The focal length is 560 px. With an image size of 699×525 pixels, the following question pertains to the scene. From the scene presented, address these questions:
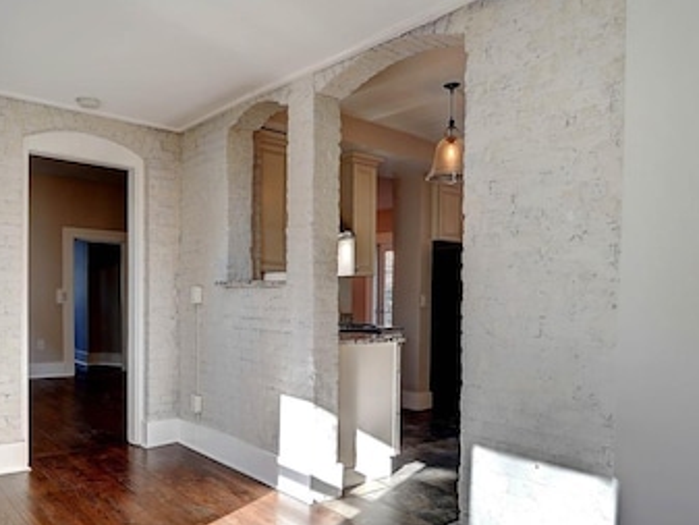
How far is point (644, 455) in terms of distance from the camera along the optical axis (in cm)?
227

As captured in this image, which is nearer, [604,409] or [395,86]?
[604,409]

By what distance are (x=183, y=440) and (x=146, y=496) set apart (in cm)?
128

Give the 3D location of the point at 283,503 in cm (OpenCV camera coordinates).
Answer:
(-44, 154, 345)

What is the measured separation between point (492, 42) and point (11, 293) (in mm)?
3469

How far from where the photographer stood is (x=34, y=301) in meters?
7.33

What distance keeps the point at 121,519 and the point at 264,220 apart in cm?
258

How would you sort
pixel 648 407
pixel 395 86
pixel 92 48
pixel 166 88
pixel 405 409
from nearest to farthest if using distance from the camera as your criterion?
pixel 648 407
pixel 92 48
pixel 166 88
pixel 395 86
pixel 405 409

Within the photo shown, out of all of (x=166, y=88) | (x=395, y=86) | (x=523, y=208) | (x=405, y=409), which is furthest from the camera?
(x=405, y=409)

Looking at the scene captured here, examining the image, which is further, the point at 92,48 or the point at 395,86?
the point at 395,86

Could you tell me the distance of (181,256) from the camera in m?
4.75

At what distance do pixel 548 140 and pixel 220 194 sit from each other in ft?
8.43

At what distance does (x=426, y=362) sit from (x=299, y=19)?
15.0ft

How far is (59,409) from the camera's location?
5647mm

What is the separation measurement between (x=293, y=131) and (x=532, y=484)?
99.0 inches

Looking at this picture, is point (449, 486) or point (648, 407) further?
point (449, 486)

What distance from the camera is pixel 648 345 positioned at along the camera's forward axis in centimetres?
229

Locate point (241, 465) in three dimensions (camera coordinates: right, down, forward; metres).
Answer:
(-0.82, 1.53, 4.01)

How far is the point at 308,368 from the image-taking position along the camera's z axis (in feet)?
11.8

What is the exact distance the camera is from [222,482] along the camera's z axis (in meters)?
3.74

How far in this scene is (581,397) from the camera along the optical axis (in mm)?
2471

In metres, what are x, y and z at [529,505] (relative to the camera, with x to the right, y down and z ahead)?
(0.75, 1.07, 2.56)

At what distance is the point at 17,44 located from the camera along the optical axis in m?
3.05
